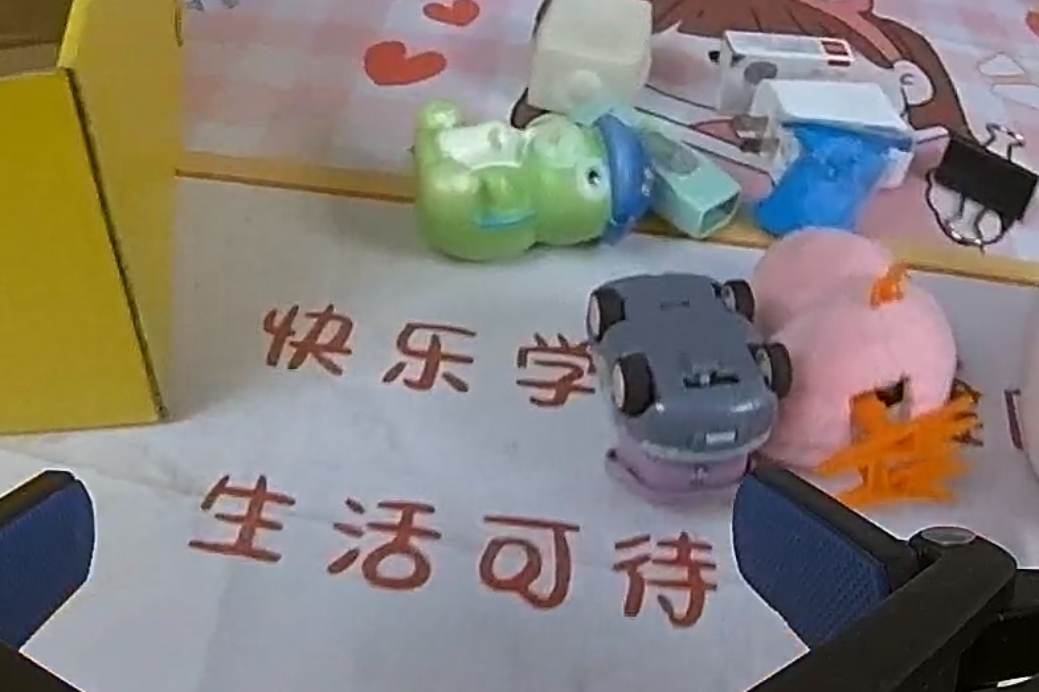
To drag the grey toy car at (696, 385) away from the green frog toy at (498, 188), should I pull it rightward in the picture?
yes
If a waterline drawn on the image rose steadily from its bottom edge, which of the grey toy car at (696, 385) or the green frog toy at (498, 188) would it reach last?
the green frog toy
To touch the green frog toy at (498, 188) and then the grey toy car at (696, 385), should the gripper travel to the right or left?
right
Scanning the photo from top to bottom, do you reach the grey toy car at (696, 385) before the green frog toy at (498, 188)?
no
